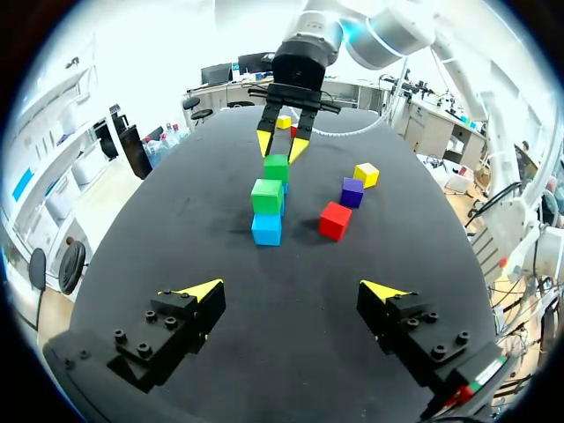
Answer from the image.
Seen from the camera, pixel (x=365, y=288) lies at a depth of 9.3 cm.
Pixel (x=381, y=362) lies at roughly 12.1 cm from the camera.
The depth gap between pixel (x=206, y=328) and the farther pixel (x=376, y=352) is 5.9 cm.
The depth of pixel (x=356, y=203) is 25.8 cm.
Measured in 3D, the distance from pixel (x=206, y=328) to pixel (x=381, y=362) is 16.4 cm.
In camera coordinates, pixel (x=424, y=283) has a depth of 17.5 cm.
